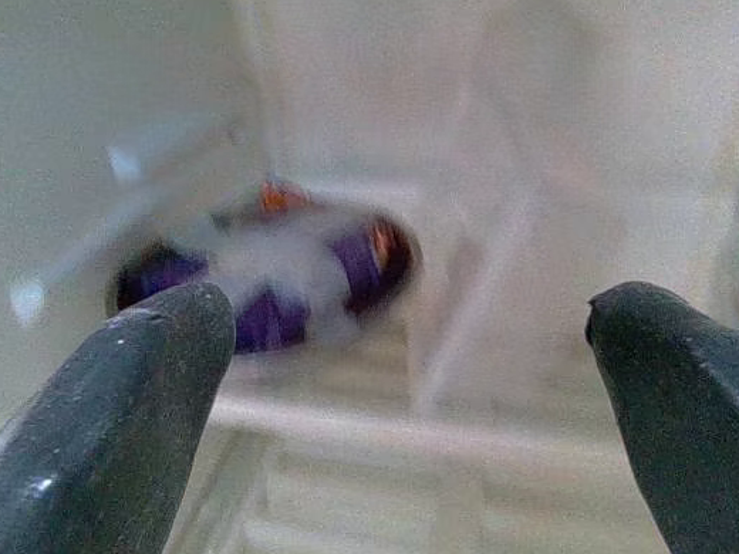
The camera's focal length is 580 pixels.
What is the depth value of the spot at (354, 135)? 0.422 m
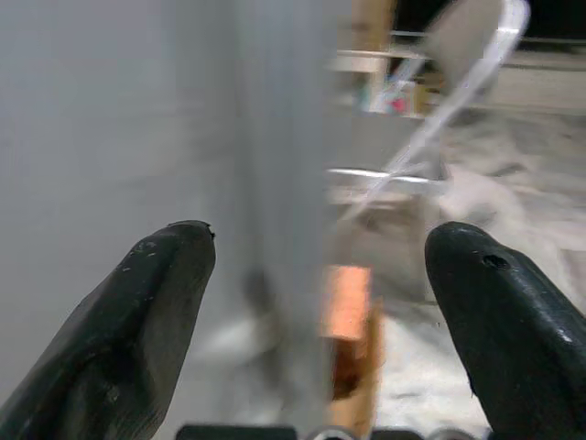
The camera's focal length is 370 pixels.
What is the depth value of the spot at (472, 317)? 0.079 m
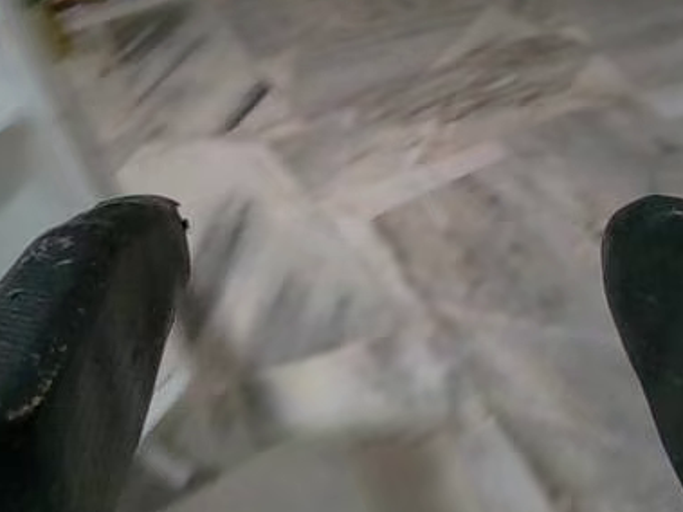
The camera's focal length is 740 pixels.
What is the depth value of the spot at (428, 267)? 1.176 m
